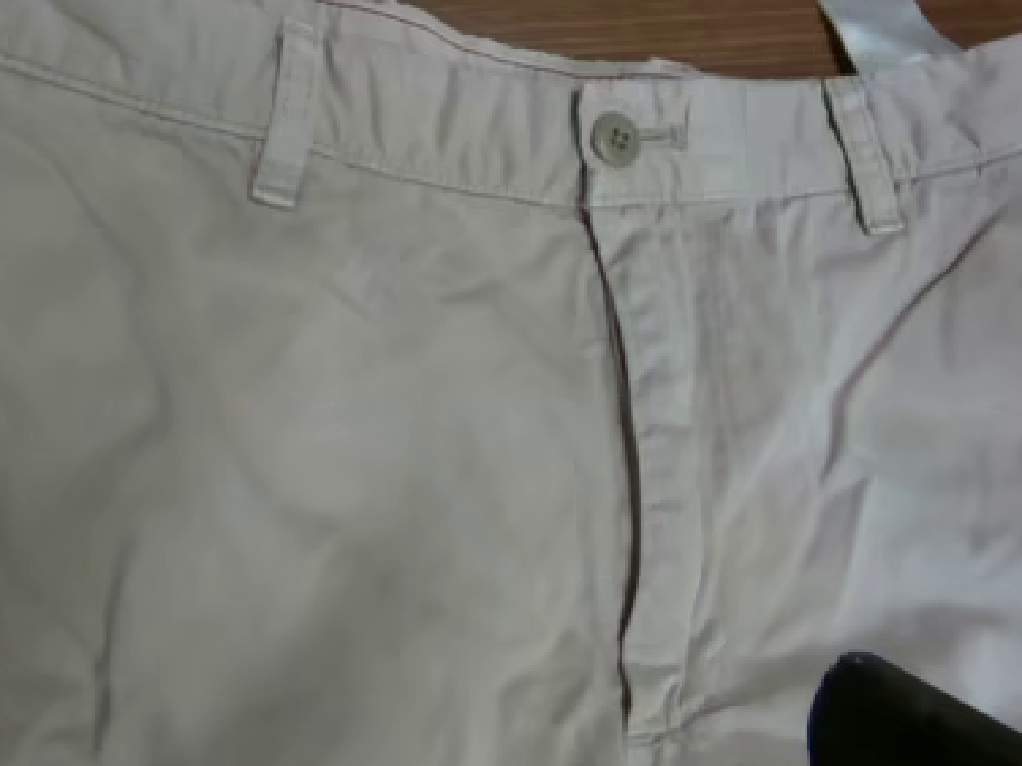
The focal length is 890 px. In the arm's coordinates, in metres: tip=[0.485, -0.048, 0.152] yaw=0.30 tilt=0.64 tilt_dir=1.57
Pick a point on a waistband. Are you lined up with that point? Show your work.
Waistband: at (137, 20)
Where the gripper would land if lowered vertically: (279, 577)
Error right in the picture: about -0.046 m
Error up in the picture: about 0.159 m
Picture right, in the arm's axes = (cos(yaw), sin(yaw)) = (cos(0.30), sin(0.30)) = (0.955, 0.296)
Picture up, in the arm's axes = (-sin(yaw), cos(yaw)) = (-0.296, 0.955)
Move = error right * picture right + error up * picture up = -0.046 * (0.955, 0.296) + 0.159 * (-0.296, 0.955) = (-0.091, 0.138) m
Goal = tip + move = (0.485, -0.048) + (-0.091, 0.138) = (0.394, 0.090) m
Length of the move = sqrt((-0.091)^2 + 0.138^2) = 0.165 m
Lined up (within 0.02 m)? 0.165 >= 0.02, so no
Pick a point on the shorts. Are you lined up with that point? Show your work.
Shorts: at (419, 392)
Where the gripper would land if lowered vertically: (279, 577)
Error right in the picture: about 0.039 m
Error up in the picture: about 0.052 m
Picture right, in the arm's axes = (cos(yaw), sin(yaw)) = (cos(0.30), sin(0.30)) = (0.955, 0.296)
Picture up, in the arm's axes = (-sin(yaw), cos(yaw)) = (-0.296, 0.955)
Move = error right * picture right + error up * picture up = 0.039 * (0.955, 0.296) + 0.052 * (-0.296, 0.955) = (0.022, 0.061) m
Goal = tip + move = (0.485, -0.048) + (0.022, 0.061) = (0.507, 0.013) m
Length of the move = sqrt(0.022^2 + 0.061^2) = 0.065 m
Lined up (within 0.02 m)? 0.065 >= 0.02, so no
